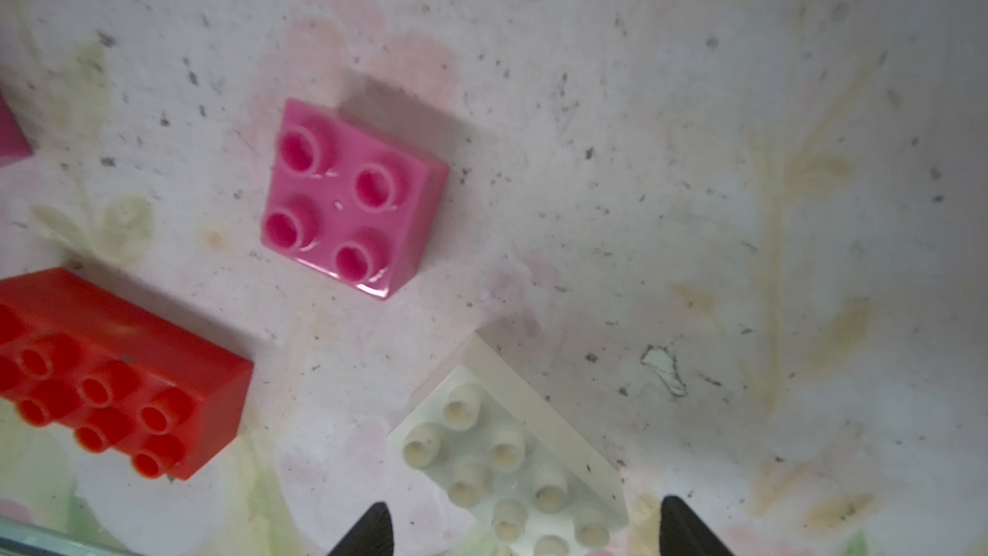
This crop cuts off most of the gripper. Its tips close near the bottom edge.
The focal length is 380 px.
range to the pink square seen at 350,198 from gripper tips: 8.3 centimeters
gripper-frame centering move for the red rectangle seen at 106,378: left: 10.9 centimeters, up: 2.8 centimeters
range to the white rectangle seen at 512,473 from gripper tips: 1.1 centimeters
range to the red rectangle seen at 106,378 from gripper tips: 11.3 centimeters
